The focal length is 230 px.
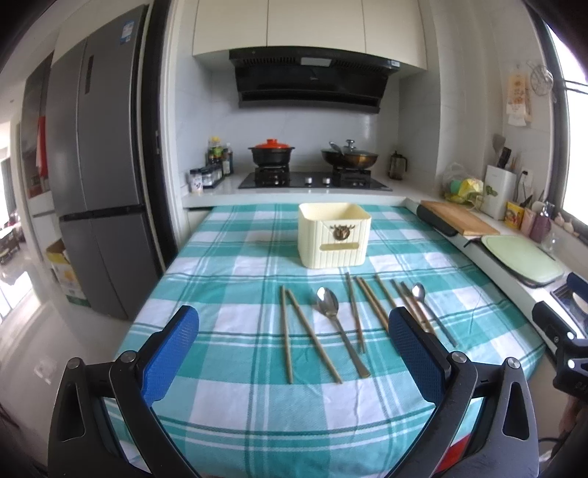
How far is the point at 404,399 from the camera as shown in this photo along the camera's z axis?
234 millimetres

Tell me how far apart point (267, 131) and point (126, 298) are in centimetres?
138.9

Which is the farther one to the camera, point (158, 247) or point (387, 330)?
point (158, 247)

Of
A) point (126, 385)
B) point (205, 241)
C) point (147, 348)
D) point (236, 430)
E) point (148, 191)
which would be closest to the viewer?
point (126, 385)

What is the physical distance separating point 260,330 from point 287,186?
2.573 ft

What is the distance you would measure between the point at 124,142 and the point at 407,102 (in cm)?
161.8

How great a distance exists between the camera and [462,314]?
37.0cm

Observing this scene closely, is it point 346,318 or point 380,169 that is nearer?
point 346,318

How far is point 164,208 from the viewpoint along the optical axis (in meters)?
0.868

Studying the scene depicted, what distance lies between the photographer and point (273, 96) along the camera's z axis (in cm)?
115.7

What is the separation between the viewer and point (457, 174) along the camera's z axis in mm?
897

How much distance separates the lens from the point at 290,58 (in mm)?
883

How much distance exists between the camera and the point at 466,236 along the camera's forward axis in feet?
1.870

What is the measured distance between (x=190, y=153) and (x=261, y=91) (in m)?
0.554

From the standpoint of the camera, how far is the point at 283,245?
0.652 meters

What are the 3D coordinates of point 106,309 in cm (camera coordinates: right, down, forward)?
(-132.0, 46.6, 116.4)

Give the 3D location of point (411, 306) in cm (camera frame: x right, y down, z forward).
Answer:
(24.8, 13.1, 41.1)

